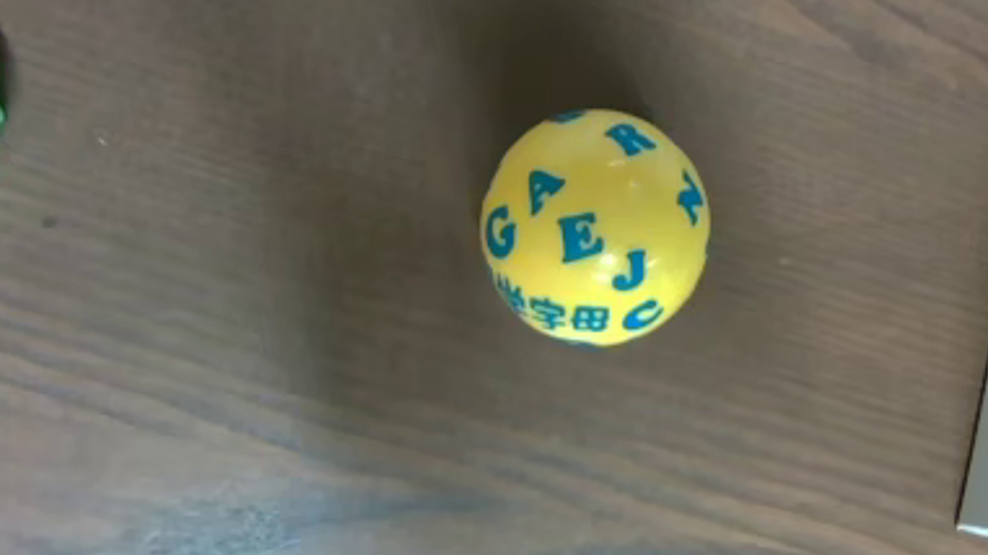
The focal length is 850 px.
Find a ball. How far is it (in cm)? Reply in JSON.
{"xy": [595, 206], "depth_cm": 21.3}
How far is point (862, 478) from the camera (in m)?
0.298
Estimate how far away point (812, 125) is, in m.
0.303
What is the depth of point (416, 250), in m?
0.265
